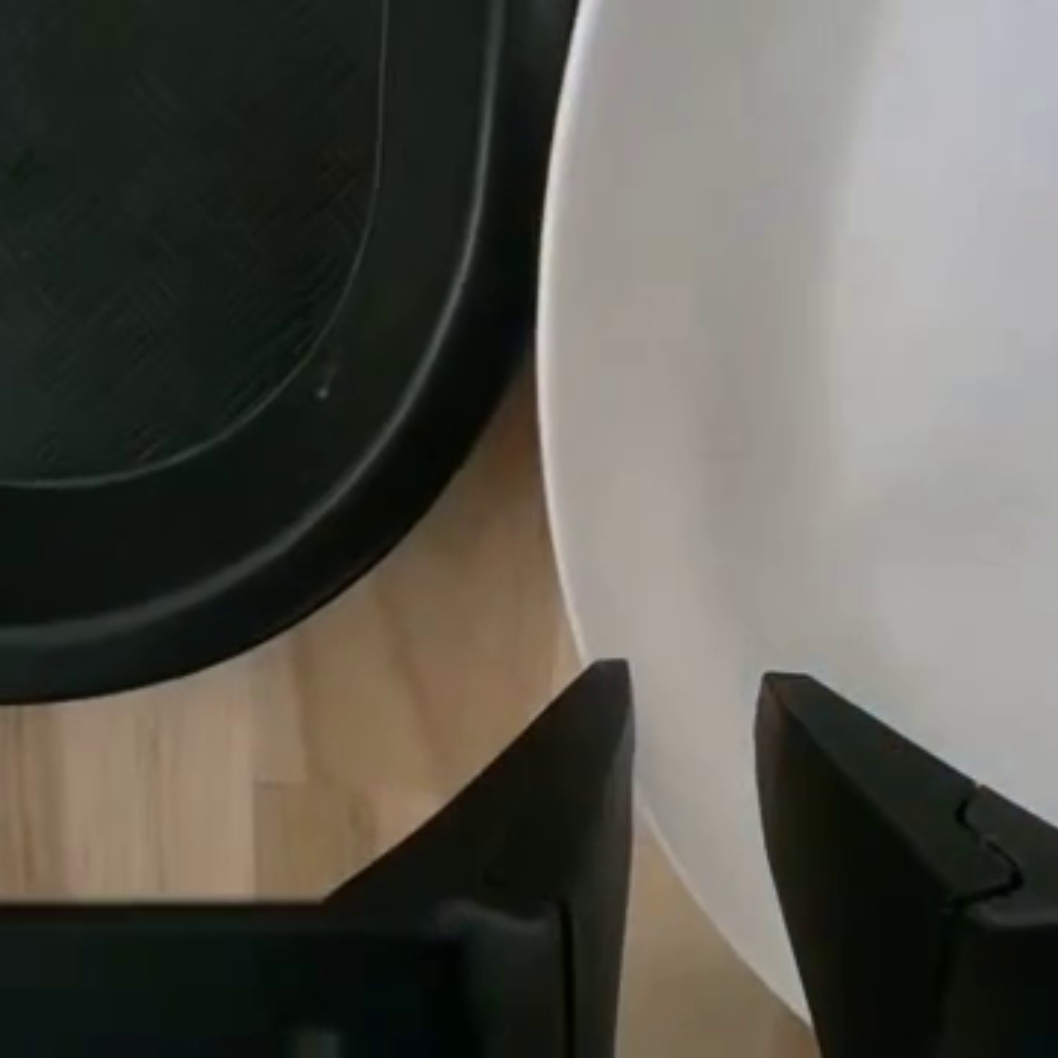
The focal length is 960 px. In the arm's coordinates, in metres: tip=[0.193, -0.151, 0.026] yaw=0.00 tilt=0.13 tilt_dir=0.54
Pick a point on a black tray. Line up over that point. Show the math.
Black tray: at (101, 245)
Spot straight below the gripper: (665, 633)
Gap right in the image ≈ -0.072 m
Gap up in the image ≈ 0.051 m
Image right, in the arm's axes = (cos(yaw), sin(yaw)) = (cos(0.00), sin(0.00)) = (1.000, 0.000)
Image up, in the arm's axes = (-sin(yaw), cos(yaw)) = (0.000, 1.000)
Move = gap right × image right + gap up × image up = -0.072 × (1.000, 0.000) + 0.051 × (0.000, 1.000) = (-0.072, 0.051) m
New position = tip + move = (0.193, -0.151) + (-0.072, 0.051) = (0.121, -0.100) m
Distance to move = √((-0.072)² + 0.051²) = 0.088 m
Already lined up (within 0.02 m)? 0.088 ≥ 0.02, so no
